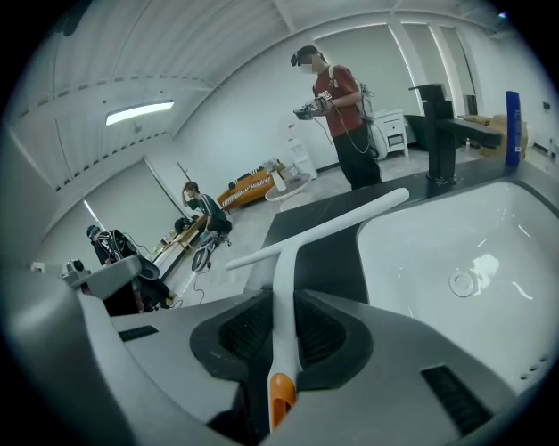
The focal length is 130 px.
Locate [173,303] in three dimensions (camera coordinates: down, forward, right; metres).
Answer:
(1.262, 1.621, -1.678)

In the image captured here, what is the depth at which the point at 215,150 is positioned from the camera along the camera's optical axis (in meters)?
3.05

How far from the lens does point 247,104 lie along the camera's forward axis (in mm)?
2239

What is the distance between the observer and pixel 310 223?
0.31 m

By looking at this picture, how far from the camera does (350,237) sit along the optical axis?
0.22 m

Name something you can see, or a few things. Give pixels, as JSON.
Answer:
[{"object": "blade", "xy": [331, 227]}]

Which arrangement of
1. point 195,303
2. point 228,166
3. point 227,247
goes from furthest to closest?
point 228,166
point 227,247
point 195,303

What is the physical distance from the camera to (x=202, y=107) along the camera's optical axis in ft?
7.81

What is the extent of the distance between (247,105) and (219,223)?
8.297ft

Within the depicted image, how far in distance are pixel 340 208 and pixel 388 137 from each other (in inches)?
97.44

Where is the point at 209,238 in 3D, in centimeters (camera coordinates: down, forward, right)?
(30.5, 253.1, -141.7)

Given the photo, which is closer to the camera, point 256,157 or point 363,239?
point 363,239

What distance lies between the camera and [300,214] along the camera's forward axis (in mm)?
356

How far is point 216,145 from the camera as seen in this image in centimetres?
297.2

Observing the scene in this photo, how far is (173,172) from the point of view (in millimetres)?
3003

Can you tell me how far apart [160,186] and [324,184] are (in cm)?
394.3

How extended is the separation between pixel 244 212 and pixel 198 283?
1.81 m

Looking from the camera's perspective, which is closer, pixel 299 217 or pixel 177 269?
pixel 299 217
